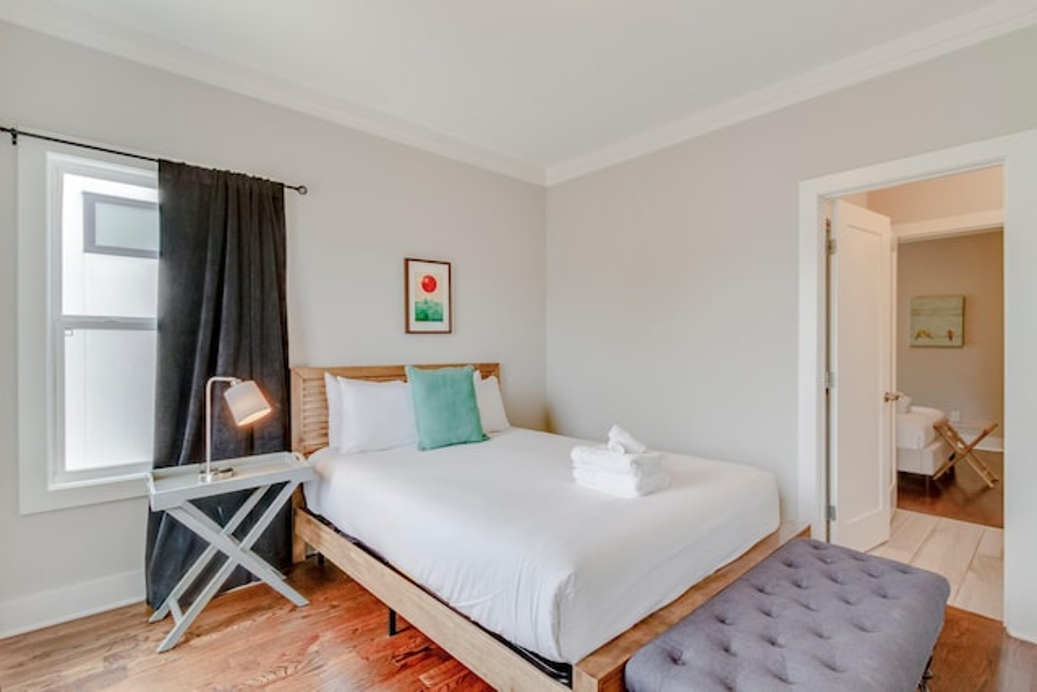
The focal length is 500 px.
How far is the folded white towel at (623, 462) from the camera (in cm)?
204.9
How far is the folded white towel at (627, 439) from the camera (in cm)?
210.9
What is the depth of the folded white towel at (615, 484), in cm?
201.8
